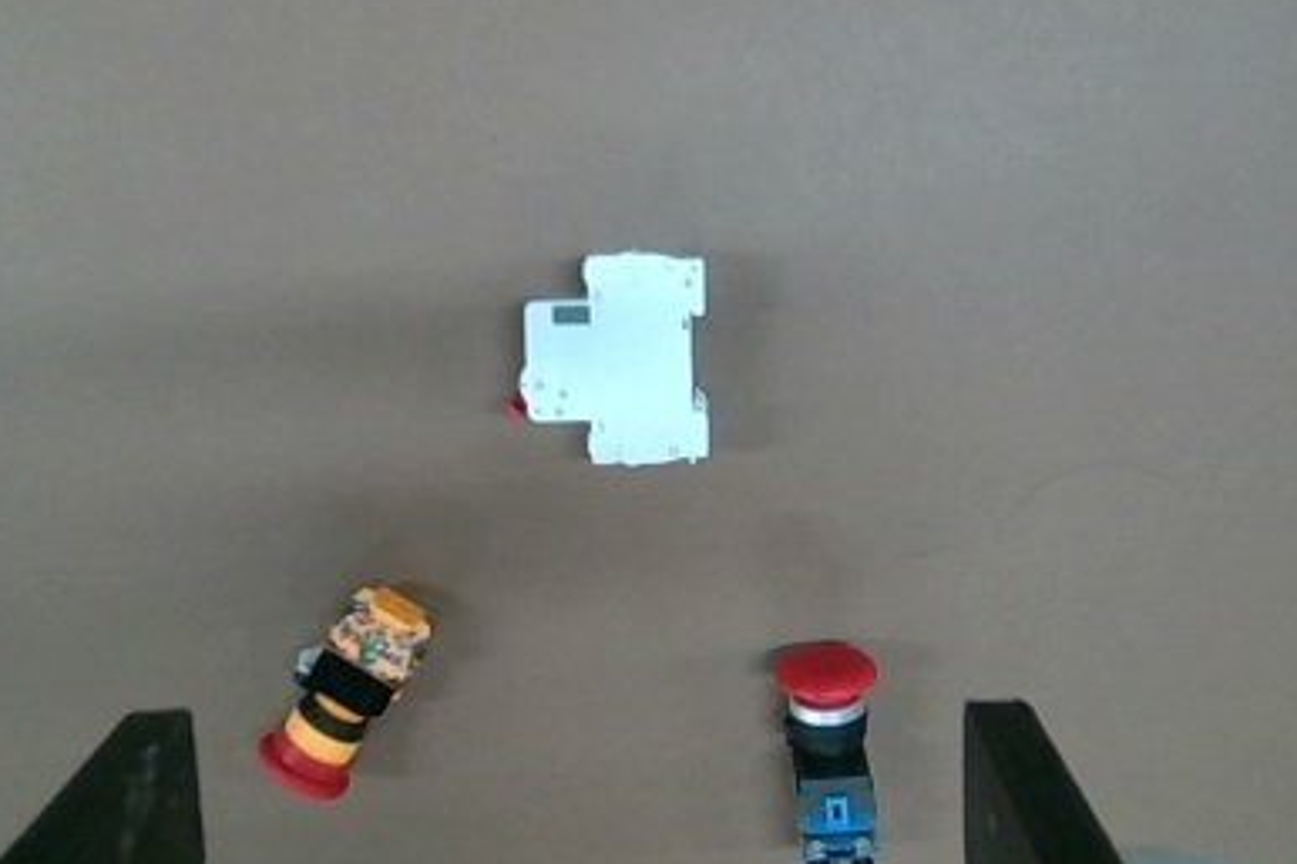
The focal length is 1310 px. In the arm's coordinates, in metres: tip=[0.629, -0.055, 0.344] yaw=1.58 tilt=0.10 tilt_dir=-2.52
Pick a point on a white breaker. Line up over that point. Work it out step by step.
White breaker: at (623, 361)
Where the gripper would land: (679, 389)
Offset right in the picture ~ -0.021 m
Offset up in the picture ~ 0.010 m
Picture right, in the arm's axes = (cos(yaw), sin(yaw)) = (cos(1.58), sin(1.58)) = (-0.009, 1.000)
Picture up, in the arm's axes = (-sin(yaw), cos(yaw)) = (-1.000, -0.009)
Move = offset right * picture right + offset up * picture up = -0.021 * (-0.009, 1.000) + 0.010 * (-1.000, -0.009) = (-0.010, -0.021) m
New position = tip + move = (0.629, -0.055) + (-0.010, -0.021) = (0.619, -0.076) m
Distance to move = sqrt((-0.010)**2 + (-0.021)**2) = 0.023 m
Lined up before moving (within 0.02 m)? 0.023 >= 0.02, so no
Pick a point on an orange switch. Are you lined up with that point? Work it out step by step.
Orange switch: at (347, 684)
Where the gripper would land: (679, 389)
Offset right in the picture ~ -0.128 m
Offset up in the picture ~ -0.114 m
Picture right, in the arm's axes = (cos(yaw), sin(yaw)) = (cos(1.58), sin(1.58)) = (-0.009, 1.000)
Picture up, in the arm's axes = (-sin(yaw), cos(yaw)) = (-1.000, -0.009)
Move = offset right * picture right + offset up * picture up = -0.128 * (-0.009, 1.000) + (-0.114) * (-1.000, -0.009) = (0.115, -0.127) m
New position = tip + move = (0.629, -0.055) + (0.115, -0.127) = (0.744, -0.182) m
Distance to move = sqrt(0.115**2 + (-0.127)**2) = 0.171 m
Lined up (within 0.02 m)? 0.171 >= 0.02, so no
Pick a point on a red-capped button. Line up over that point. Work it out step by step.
Red-capped button: at (834, 748)
Where the gripper would land: (679, 389)
Offset right in the picture ~ 0.057 m
Offset up in the picture ~ -0.135 m
Picture right, in the arm's axes = (cos(yaw), sin(yaw)) = (cos(1.58), sin(1.58)) = (-0.009, 1.000)
Picture up, in the arm's axes = (-sin(yaw), cos(yaw)) = (-1.000, -0.009)
Move = offset right * picture right + offset up * picture up = 0.057 * (-0.009, 1.000) + (-0.135) * (-1.000, -0.009) = (0.134, 0.058) m
New position = tip + move = (0.629, -0.055) + (0.134, 0.058) = (0.763, 0.003) m
Distance to move = sqrt(0.134**2 + 0.058**2) = 0.146 m
Lined up before moving (within 0.02 m)? 0.146 >= 0.02, so no
